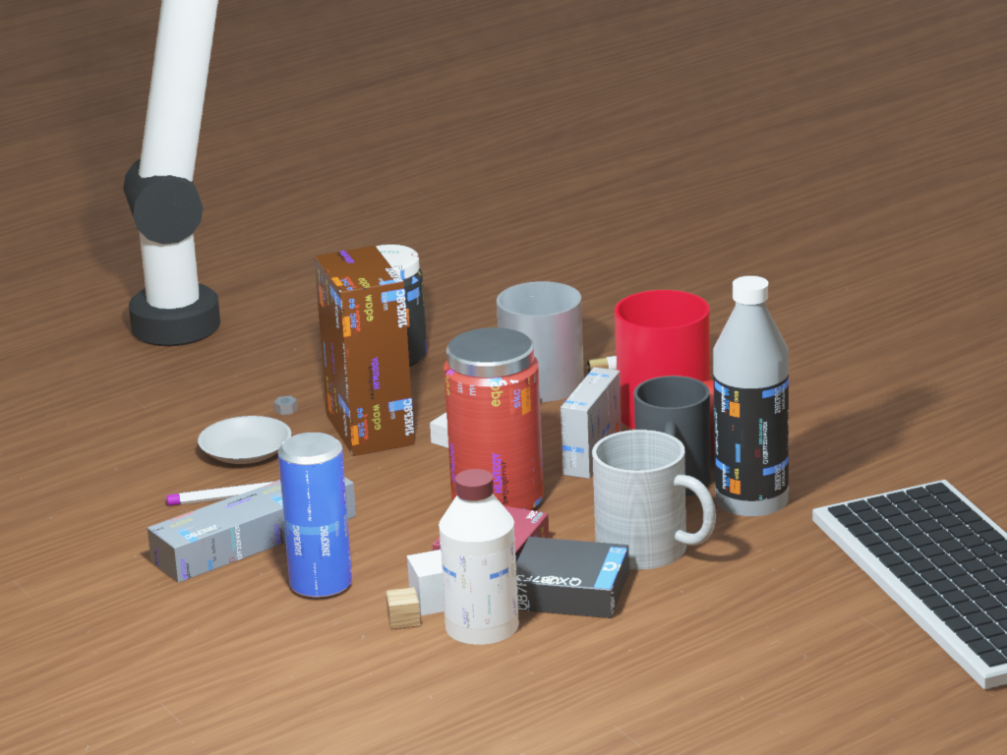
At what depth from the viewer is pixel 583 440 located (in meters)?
2.502

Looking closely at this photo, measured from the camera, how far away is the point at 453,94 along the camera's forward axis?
3444 mm

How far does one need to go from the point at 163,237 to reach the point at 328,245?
0.997 ft

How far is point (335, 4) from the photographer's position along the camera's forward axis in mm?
3786

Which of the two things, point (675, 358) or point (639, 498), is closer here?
point (639, 498)

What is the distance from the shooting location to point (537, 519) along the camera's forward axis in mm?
2397

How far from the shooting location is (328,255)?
8.473 ft

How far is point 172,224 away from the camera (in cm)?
276.2

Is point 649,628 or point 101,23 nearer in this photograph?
point 649,628

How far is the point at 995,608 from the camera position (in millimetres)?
2255

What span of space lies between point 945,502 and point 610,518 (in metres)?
0.298

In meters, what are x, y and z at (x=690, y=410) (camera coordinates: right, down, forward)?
(0.164, 0.029, 2.445)

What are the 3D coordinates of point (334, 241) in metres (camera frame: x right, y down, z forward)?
(-0.184, -0.148, 3.041)

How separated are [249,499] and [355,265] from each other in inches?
10.10

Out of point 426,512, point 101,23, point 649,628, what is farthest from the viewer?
point 101,23

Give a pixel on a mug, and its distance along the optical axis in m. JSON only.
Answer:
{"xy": [549, 332], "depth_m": 2.633}

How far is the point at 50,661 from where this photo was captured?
7.459 ft

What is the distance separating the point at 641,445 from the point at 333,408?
35.5 centimetres
